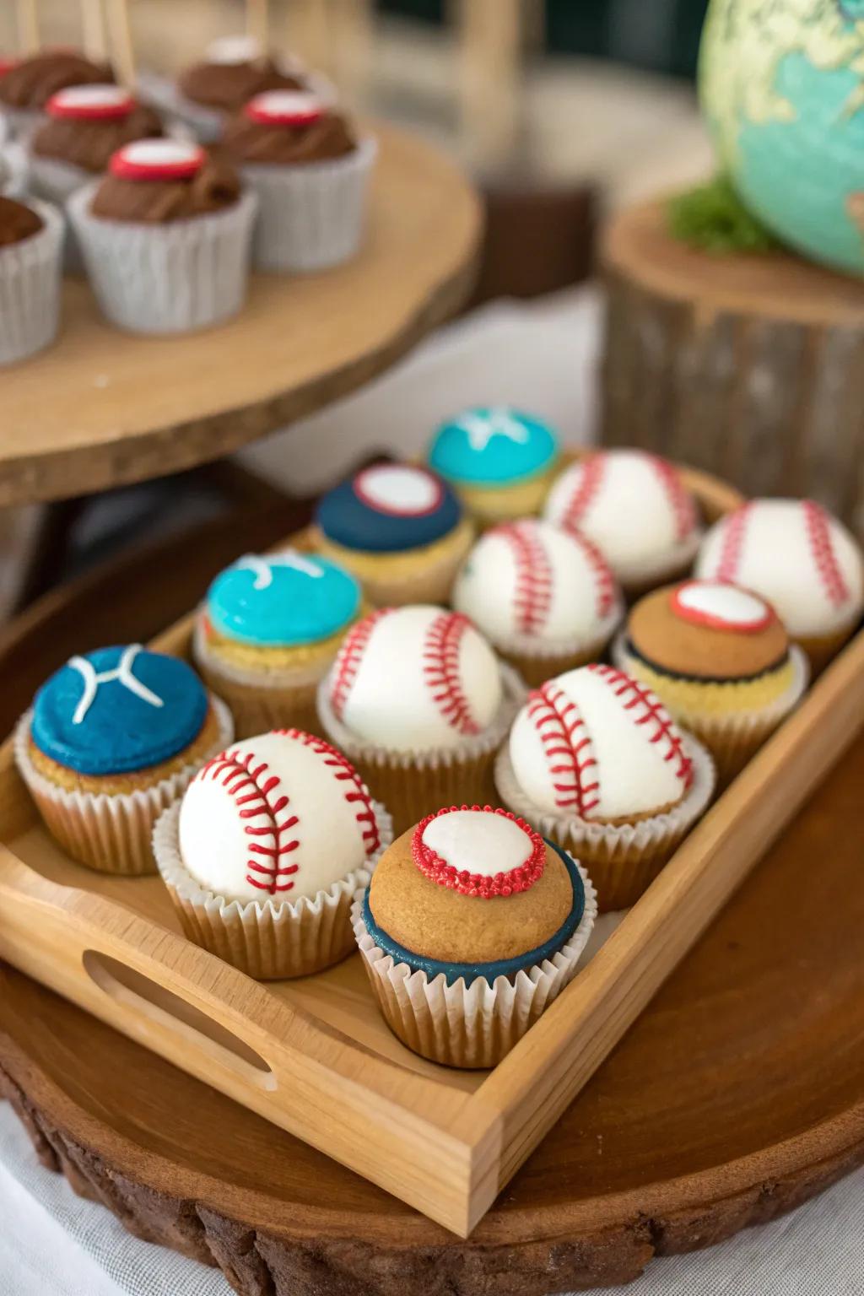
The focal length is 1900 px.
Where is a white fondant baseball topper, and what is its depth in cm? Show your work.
Pixel: (276, 818)
Edge pixels: (180, 839), (369, 800)
Apparent size = √((369 - 180)² + (839 - 800)²) = 193 px
Physical size ≈ 5.8 cm
Depth = focal length × physical size / apparent size = 1900 × 5.8 / 193 = 57.1 cm
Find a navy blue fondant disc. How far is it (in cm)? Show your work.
Pixel: (484, 969)
Edge pixels: (394, 958), (580, 919)
Apparent size = √((580 - 394)² + (958 - 919)²) = 190 px
Physical size ≈ 5.4 cm
Depth = focal length × physical size / apparent size = 1900 × 5.4 / 190 = 54.0 cm
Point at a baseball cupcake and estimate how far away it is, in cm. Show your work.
Pixel: (471, 932)
Edge pixels: (432, 1059), (510, 815)
Apparent size = √((510 - 432)² + (1059 - 815)²) = 256 px
Physical size ≈ 7.4 cm
Depth = focal length × physical size / apparent size = 1900 × 7.4 / 256 = 54.9 cm
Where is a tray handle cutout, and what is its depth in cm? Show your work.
Pixel: (178, 1016)
Edge pixels: (82, 954), (273, 1081)
Apparent size = √((273 - 82)² + (1081 - 954)²) = 229 px
Physical size ≈ 7.1 cm
Depth = focal length × physical size / apparent size = 1900 × 7.1 / 229 = 58.9 cm
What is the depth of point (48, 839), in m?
0.643
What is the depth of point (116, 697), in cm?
61.0
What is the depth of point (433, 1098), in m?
0.511
